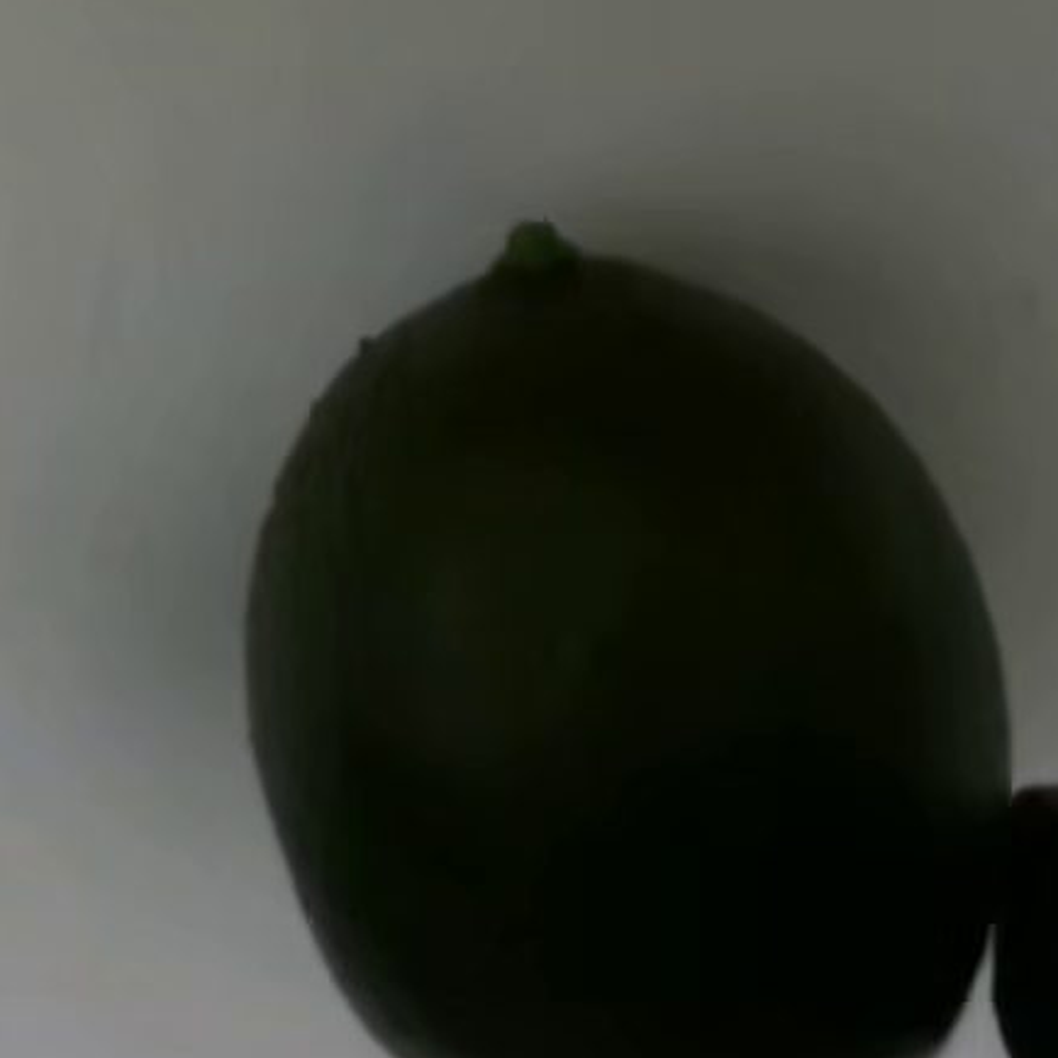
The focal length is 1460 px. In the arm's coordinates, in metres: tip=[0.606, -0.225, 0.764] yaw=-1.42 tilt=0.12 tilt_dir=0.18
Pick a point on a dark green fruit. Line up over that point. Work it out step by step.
Dark green fruit: at (632, 669)
Going straight down, the gripper lands at: (420, 619)
Offset right in the image ~ 0.013 m
Offset up in the image ~ 0.023 m, after correcting for the viewing angle (in raw pixels, the point is below the landing spot)
Image right, in the arm's axes = (cos(yaw), sin(yaw)) = (cos(-1.42), sin(-1.42)) = (0.150, -0.989)
Image up, in the arm's axes = (-sin(yaw), cos(yaw)) = (0.989, 0.150)
Move = offset right * image right + offset up * image up = 0.013 * (0.150, -0.989) + 0.023 * (0.989, 0.150) = (0.025, -0.009) m
Goal = tip + move = (0.606, -0.225) + (0.025, -0.009) = (0.631, -0.234) m
Length of the move = sqrt(0.025**2 + (-0.009)**2) = 0.027 m
Lined up already (within 0.02 m)? 0.027 >= 0.02, so no
